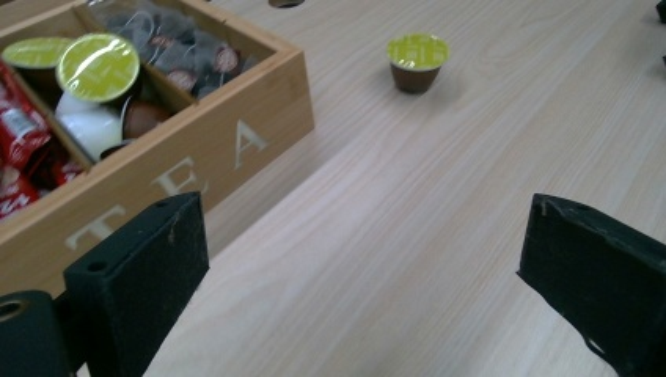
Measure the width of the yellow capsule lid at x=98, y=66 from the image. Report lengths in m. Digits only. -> 0.055
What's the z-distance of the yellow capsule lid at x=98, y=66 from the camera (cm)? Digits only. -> 23.4
